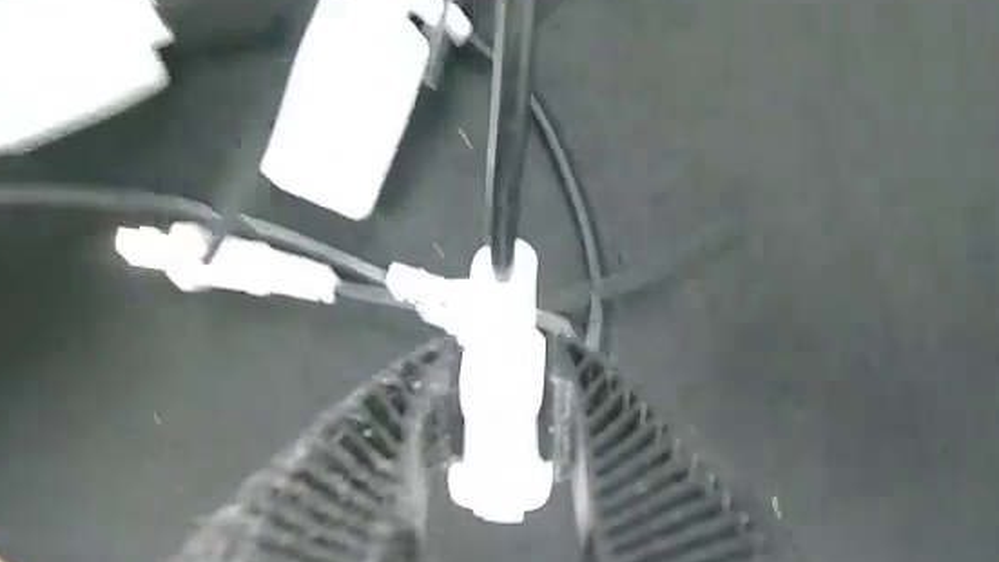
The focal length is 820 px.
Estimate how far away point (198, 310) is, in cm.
22.9
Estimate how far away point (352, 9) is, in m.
0.204
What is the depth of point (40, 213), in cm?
22.2
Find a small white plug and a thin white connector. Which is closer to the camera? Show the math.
Small white plug: pixel (501, 437), depth ≈ 12.3 cm
Thin white connector: pixel (218, 263), depth ≈ 22.2 cm
Comparison: 12.3 < 22.2
Closer: small white plug
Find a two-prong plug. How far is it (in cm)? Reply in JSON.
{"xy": [352, 84], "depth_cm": 20.4}
